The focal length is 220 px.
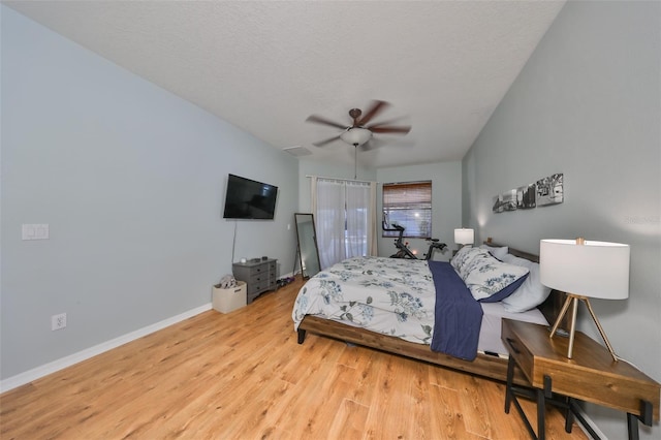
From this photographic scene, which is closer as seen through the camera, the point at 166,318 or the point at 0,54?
the point at 0,54

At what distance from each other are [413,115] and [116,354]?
4104mm

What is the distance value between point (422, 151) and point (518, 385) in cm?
374

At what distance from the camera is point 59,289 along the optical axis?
5.95 feet

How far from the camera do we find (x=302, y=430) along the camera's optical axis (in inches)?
51.6

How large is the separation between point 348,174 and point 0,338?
510cm

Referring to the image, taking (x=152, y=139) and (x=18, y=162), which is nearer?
(x=18, y=162)

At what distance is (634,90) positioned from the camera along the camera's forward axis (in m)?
1.05

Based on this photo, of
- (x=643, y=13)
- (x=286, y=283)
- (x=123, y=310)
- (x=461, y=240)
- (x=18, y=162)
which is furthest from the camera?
(x=286, y=283)

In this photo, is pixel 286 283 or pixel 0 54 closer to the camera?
pixel 0 54

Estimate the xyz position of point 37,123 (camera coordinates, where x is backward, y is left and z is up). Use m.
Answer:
(-1.70, 2.27, 0.75)

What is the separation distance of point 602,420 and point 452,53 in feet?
8.62

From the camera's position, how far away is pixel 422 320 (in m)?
1.79

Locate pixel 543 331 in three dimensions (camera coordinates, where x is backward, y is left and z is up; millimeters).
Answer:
(-1325, -1285, -669)

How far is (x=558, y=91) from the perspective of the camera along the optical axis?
158 cm

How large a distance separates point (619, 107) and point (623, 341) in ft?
3.87

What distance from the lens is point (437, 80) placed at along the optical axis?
2.20 metres

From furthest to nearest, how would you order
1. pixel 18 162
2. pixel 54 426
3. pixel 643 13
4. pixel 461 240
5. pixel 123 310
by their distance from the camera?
pixel 461 240 > pixel 123 310 > pixel 18 162 > pixel 54 426 > pixel 643 13

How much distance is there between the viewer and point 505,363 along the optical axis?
1.58 meters

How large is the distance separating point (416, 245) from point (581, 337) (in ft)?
13.5

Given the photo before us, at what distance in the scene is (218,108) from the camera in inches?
113

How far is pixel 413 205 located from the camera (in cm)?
538

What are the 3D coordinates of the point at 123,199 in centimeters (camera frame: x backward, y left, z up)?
(-218, 205, 20)
